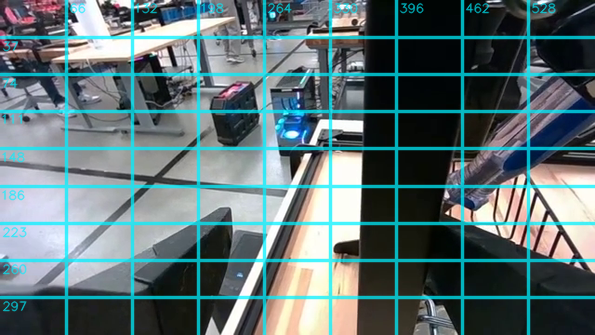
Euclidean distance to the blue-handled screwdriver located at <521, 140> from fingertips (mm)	122
